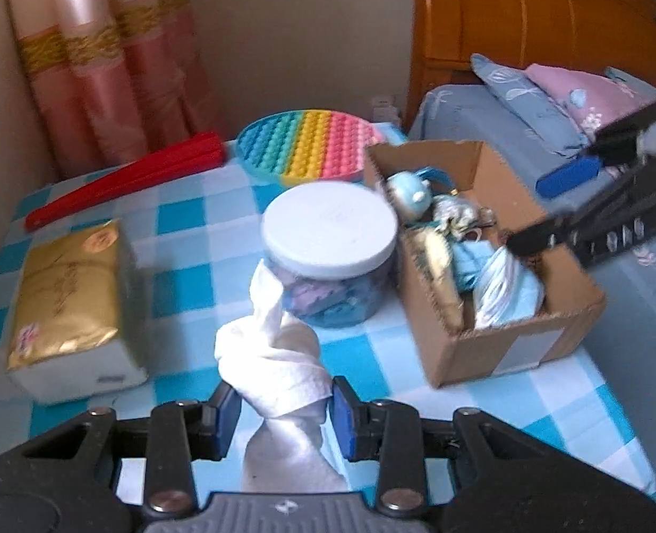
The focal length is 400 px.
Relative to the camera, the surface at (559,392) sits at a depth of 0.263 m.
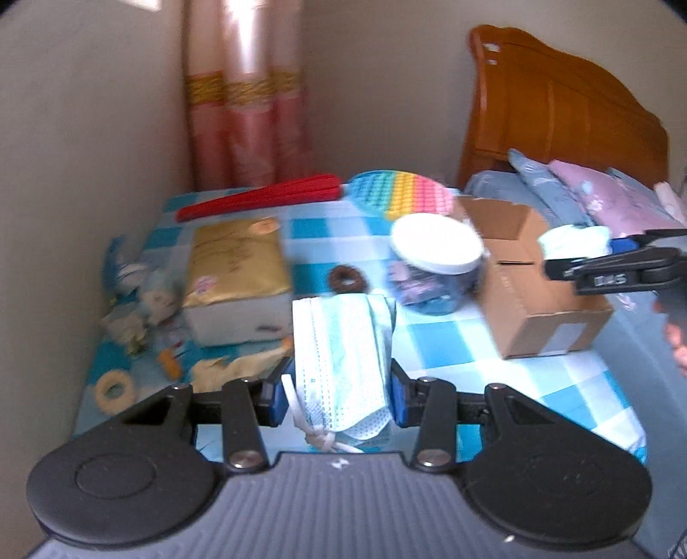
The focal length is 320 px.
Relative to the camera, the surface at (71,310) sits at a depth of 0.228 m.
